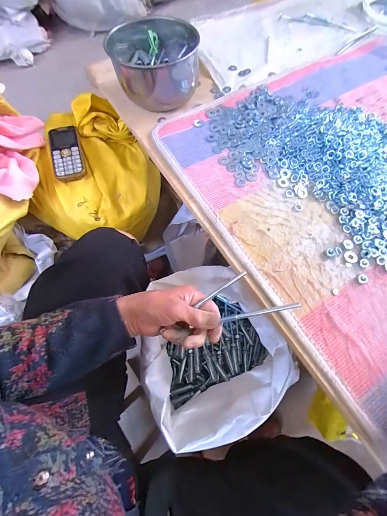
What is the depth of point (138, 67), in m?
0.449
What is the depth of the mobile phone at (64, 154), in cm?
48.5
